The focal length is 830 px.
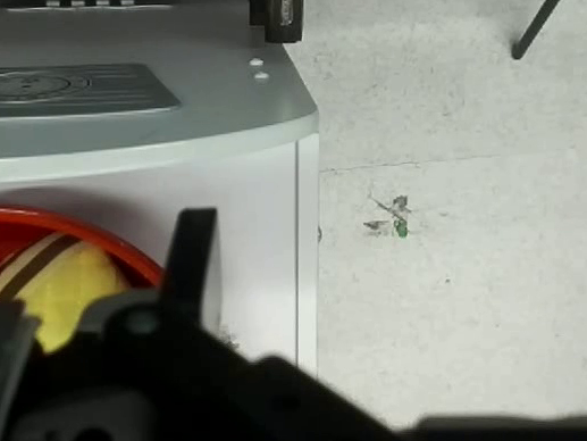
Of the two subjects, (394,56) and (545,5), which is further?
(394,56)

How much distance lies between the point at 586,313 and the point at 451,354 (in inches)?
9.02

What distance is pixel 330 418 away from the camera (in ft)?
0.301

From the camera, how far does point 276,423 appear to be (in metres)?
0.090

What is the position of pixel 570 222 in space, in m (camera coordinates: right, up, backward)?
(0.431, -0.001, -1.297)

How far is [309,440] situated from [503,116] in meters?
1.180

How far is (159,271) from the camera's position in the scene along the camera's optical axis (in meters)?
0.300

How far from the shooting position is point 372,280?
1.302 metres

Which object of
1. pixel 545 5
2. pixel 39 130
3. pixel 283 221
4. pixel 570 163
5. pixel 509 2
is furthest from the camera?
pixel 570 163

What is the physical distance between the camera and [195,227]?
14.9 cm

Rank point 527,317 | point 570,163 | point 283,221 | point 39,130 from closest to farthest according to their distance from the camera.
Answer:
point 39,130 < point 283,221 < point 570,163 < point 527,317

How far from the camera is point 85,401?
11.2 cm

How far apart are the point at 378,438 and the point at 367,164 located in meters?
1.143

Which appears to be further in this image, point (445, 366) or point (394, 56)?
point (445, 366)

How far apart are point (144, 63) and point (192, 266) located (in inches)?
11.78

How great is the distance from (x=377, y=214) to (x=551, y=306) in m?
0.336

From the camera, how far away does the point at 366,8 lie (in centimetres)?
113.0

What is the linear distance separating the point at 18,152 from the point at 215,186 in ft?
0.282

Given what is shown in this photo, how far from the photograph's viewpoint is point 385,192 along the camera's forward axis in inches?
48.98

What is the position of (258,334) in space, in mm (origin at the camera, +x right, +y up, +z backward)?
(-16, -50, -374)

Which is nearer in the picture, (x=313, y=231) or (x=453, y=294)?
(x=313, y=231)

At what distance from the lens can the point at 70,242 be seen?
305 millimetres

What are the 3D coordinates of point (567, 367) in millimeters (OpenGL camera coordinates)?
(453, -242, -1402)
